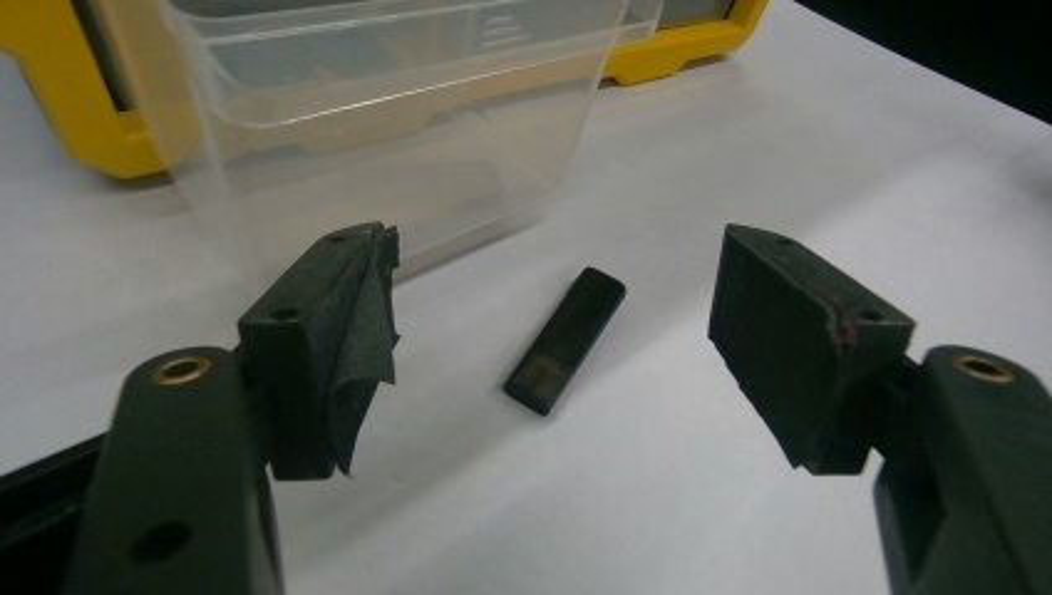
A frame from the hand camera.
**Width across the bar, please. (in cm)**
1.6

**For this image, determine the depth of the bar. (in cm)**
17.9

